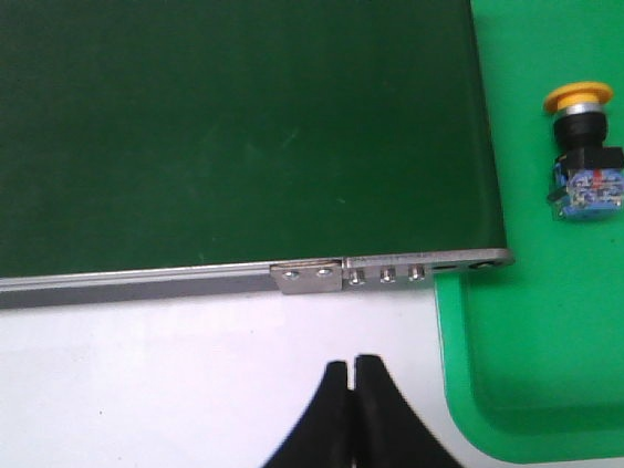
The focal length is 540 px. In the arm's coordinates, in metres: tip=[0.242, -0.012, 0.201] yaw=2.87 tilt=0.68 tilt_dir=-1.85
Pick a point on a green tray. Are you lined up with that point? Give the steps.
Green tray: pixel (576, 345)
Going straight down, the gripper lands at: (364, 421)
Error right in the image ≈ 0.120 m
Error up in the image ≈ 0.039 m
Image right, in the arm's axes = (cos(yaw), sin(yaw)) = (cos(2.87), sin(2.87)) = (-0.963, 0.268)
Image up, in the arm's axes = (-sin(yaw), cos(yaw)) = (-0.268, -0.963)
Move = error right × image right + error up × image up = 0.120 × (-0.963, 0.268) + 0.039 × (-0.268, -0.963) = (-0.126, -0.005) m
Goal = tip + move = (0.242, -0.012) + (-0.126, -0.005) = (0.116, -0.017) m
Length of the move = √((-0.126)² + (-0.005)²) = 0.126 m
Lined up (within 0.02 m)? 0.126 ≥ 0.02, so no
